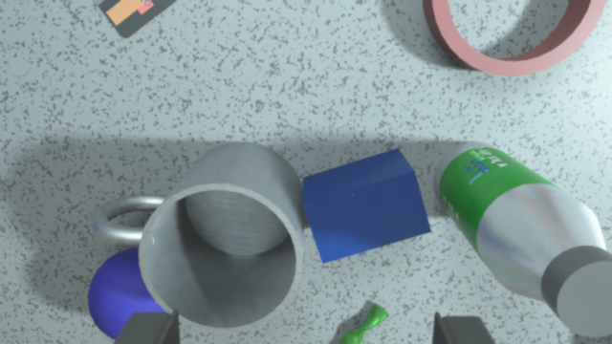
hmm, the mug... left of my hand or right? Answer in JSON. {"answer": "left"}
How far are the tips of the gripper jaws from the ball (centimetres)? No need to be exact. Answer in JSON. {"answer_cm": 19}
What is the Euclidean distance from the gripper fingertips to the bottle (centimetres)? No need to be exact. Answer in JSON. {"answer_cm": 12}
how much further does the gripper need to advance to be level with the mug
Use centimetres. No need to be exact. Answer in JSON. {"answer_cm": 19}
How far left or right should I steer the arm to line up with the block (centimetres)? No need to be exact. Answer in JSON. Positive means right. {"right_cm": 3}
